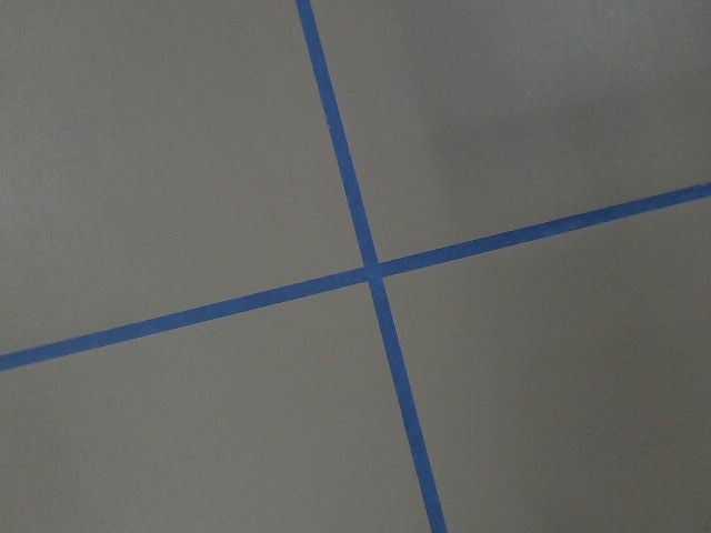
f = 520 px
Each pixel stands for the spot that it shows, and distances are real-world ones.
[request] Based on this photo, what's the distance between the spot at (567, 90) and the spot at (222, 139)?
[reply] 23.8 cm.
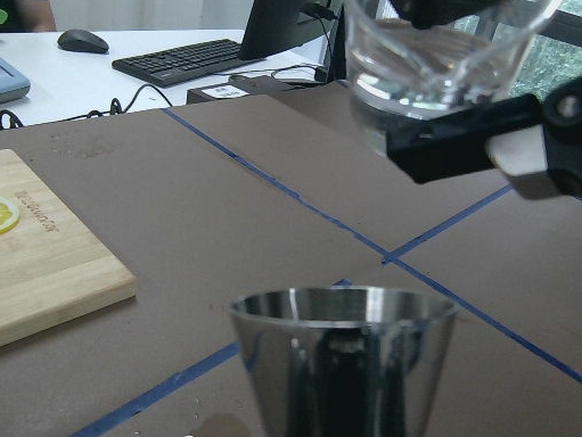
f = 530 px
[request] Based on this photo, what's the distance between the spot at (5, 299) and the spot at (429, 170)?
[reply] 32.8 cm.
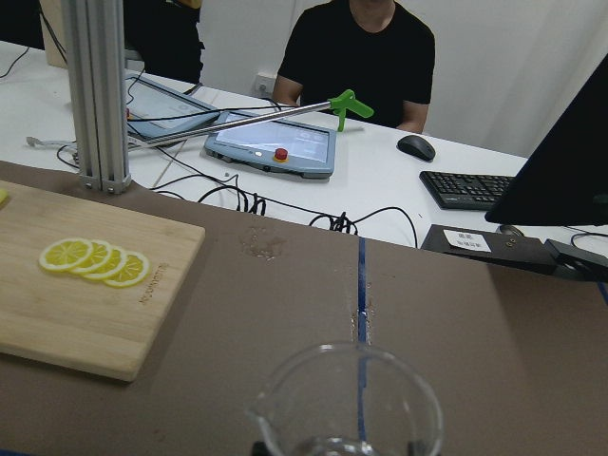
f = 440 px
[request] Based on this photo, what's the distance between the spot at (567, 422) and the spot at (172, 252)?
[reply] 51.6 cm.
